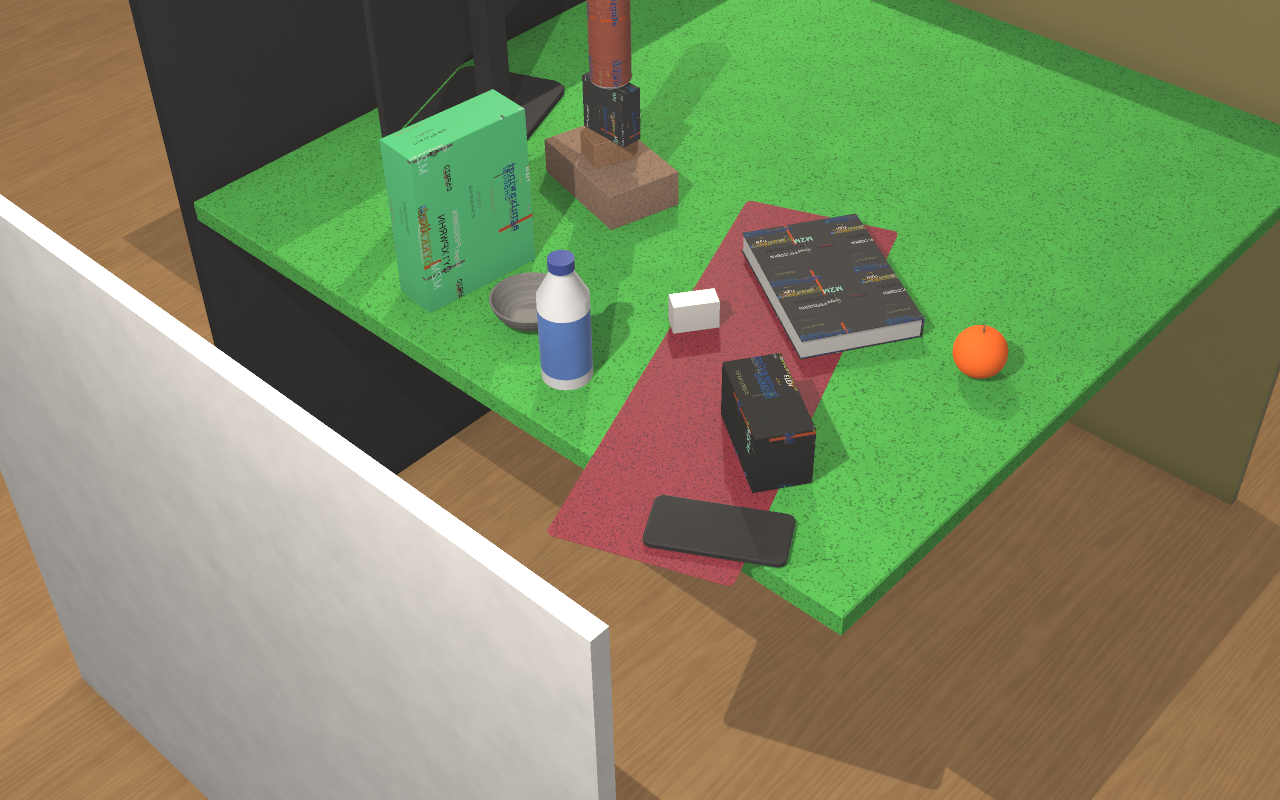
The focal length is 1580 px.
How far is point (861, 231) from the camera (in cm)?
196.5
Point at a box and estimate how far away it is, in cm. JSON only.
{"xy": [612, 111], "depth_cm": 198.5}
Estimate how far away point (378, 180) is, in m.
2.12
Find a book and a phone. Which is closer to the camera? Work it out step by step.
Book: pixel (831, 286), depth ≈ 188.2 cm
Phone: pixel (719, 531), depth ≈ 161.0 cm
Comparison: 161.0 < 188.2
Answer: phone
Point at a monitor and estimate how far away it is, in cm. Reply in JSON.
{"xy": [435, 50], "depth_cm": 203.4}
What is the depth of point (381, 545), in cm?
132.3
